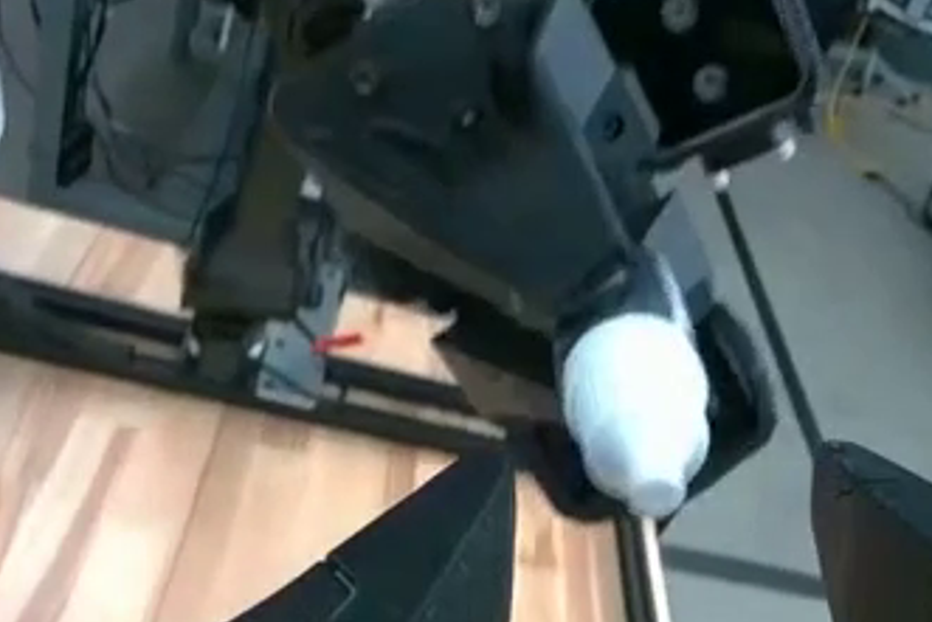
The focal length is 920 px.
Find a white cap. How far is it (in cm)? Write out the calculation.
Pixel: (632, 378)
Endpoints: (564, 415), (705, 415)
Size in the image = 705 - 564 = 141 px
Real size ~ 1.7 cm
Depth = focal length * real size / size in the image = 920 * 1.7 / 141 = 11.1 cm
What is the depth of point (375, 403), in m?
0.815
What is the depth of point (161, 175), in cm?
199.7
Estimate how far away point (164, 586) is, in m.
0.618
